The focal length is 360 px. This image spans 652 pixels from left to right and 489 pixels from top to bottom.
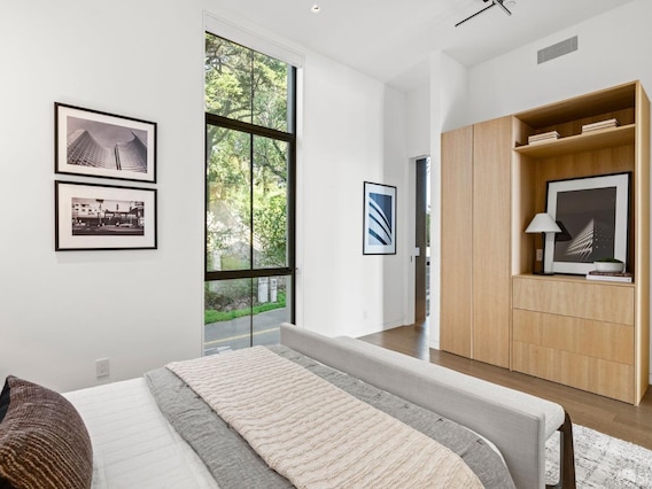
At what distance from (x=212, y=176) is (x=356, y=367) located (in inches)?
90.5

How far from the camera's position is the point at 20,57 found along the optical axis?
89.1 inches

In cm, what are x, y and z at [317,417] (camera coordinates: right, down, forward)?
(-3, 61, 127)

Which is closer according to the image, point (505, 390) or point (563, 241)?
point (505, 390)

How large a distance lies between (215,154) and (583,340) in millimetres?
3488

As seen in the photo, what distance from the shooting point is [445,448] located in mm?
1072

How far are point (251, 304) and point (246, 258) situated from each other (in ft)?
1.51

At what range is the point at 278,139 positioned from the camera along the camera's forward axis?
12.3 feet

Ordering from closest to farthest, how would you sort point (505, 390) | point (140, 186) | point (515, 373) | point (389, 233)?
point (505, 390)
point (140, 186)
point (515, 373)
point (389, 233)

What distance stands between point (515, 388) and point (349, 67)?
3770 millimetres

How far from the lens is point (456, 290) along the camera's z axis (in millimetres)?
3736

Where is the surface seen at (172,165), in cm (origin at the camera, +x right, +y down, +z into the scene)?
(-123, -63, 287)

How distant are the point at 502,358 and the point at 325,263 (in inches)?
78.3

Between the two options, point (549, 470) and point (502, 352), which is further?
point (502, 352)

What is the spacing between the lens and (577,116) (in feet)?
10.7

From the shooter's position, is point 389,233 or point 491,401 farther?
point 389,233

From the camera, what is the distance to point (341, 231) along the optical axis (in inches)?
165

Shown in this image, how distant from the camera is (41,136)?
2332 millimetres

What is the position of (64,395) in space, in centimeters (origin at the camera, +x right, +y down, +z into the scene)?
(-116, 67, 159)

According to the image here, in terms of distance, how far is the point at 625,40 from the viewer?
3.11 metres

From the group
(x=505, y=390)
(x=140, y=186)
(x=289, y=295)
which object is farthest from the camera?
(x=289, y=295)

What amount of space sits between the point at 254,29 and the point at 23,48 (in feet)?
6.03

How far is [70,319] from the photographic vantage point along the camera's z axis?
2423mm
